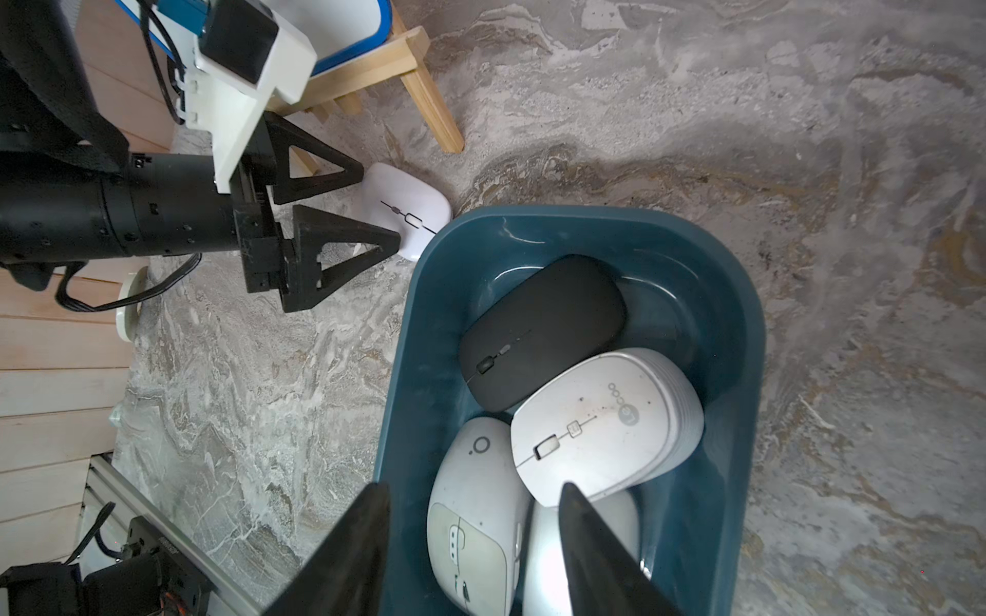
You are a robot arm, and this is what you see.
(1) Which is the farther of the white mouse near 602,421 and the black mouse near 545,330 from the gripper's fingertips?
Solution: black mouse
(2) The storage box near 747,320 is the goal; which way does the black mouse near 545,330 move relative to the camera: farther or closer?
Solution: closer
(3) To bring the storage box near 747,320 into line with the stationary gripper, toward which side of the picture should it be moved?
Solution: left
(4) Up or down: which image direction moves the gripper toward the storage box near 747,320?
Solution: up
